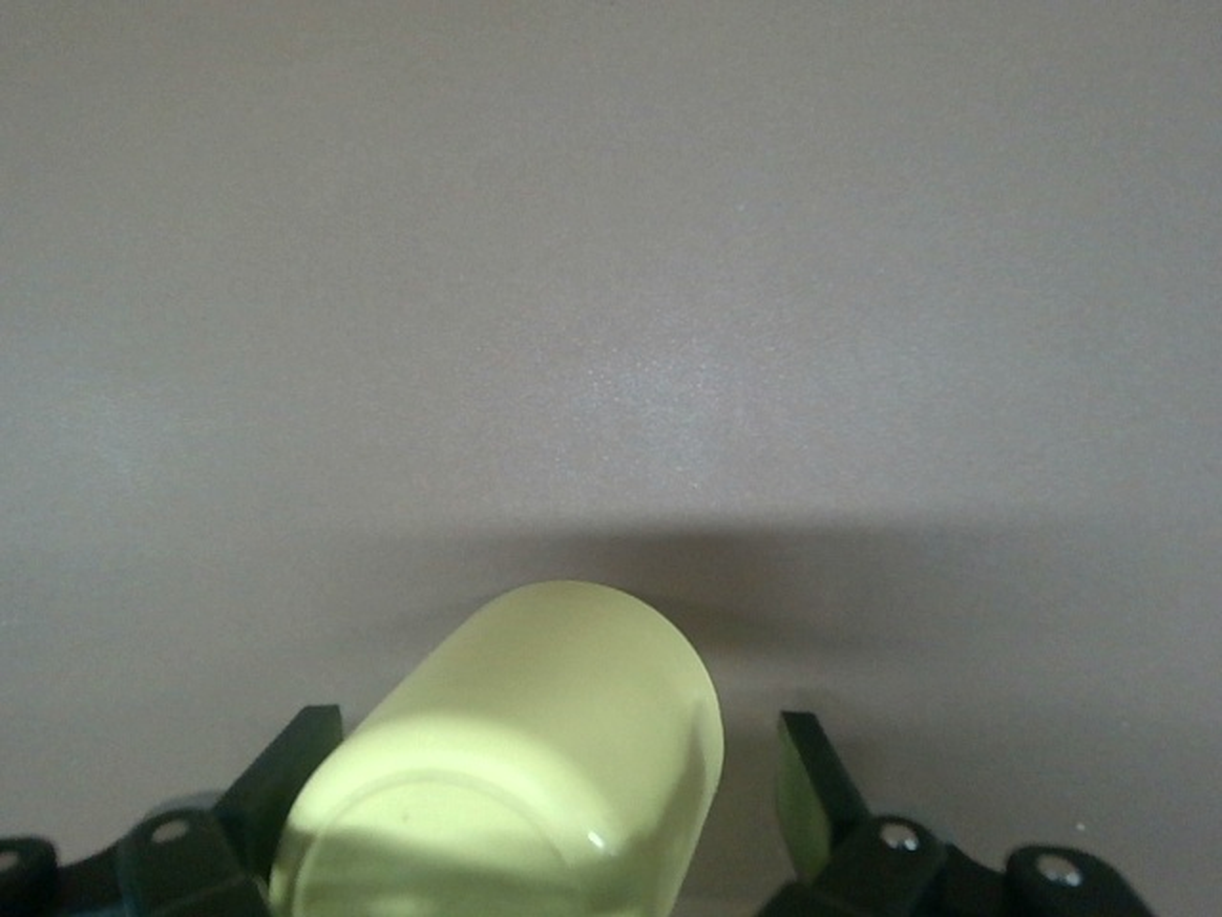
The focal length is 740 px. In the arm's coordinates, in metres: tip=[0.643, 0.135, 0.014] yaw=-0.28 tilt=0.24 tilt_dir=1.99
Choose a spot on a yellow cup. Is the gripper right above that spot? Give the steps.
Yellow cup: at (526, 767)
Spot straight below the gripper: (567, 730)
Offset right in the image: about 0.008 m (measured in the arm's xy plane; from this camera angle, the point appears left of the landing spot)
Offset up in the image: about 0.013 m (measured in the arm's xy plane; from this camera angle, the point appears below the landing spot)
Image right, in the arm's axes = (cos(yaw), sin(yaw)) = (cos(-0.28), sin(-0.28)) = (0.961, -0.276)
Image up, in the arm's axes = (-sin(yaw), cos(yaw)) = (0.276, 0.961)
Move = offset right * image right + offset up * image up = 0.008 * (0.961, -0.276) + 0.013 * (0.276, 0.961) = (0.011, 0.010) m
Target = tip + move = (0.643, 0.135) + (0.011, 0.010) = (0.654, 0.145) m
Length of the move = sqrt(0.011^2 + 0.010^2) = 0.015 m
Lined up (within 0.02 m)? 0.015 < 0.02, so yes
